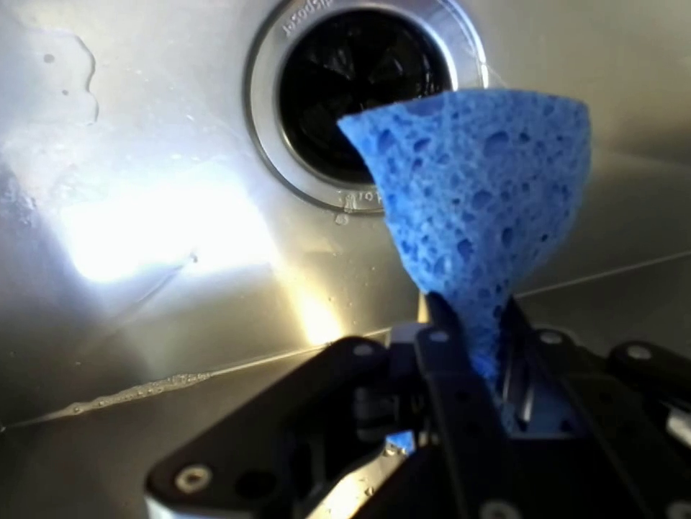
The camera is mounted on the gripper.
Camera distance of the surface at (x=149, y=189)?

It's roughly 27.7 centimetres from the lens.

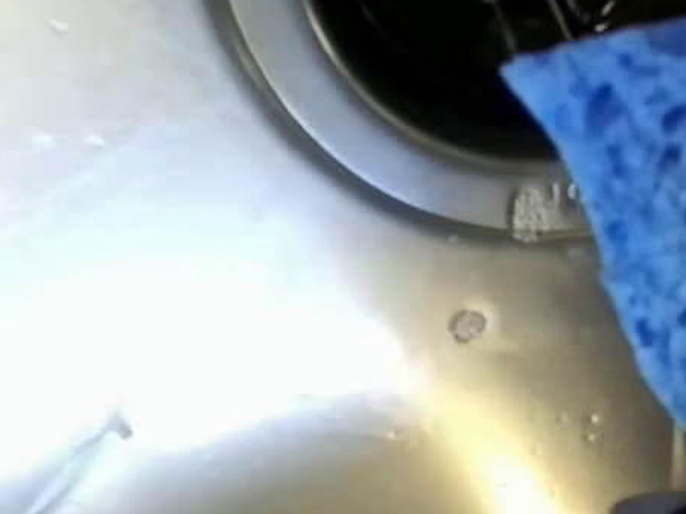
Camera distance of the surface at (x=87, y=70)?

It's roughly 21.8 centimetres from the lens.

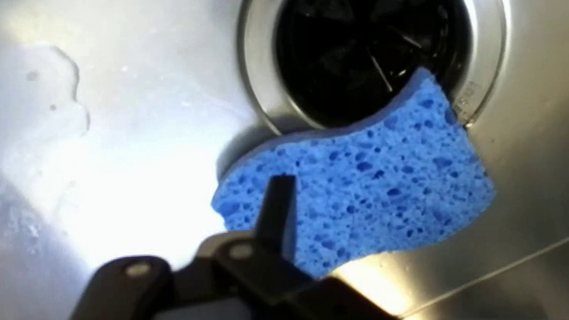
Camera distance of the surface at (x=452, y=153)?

It's roughly 24.5 centimetres from the lens.

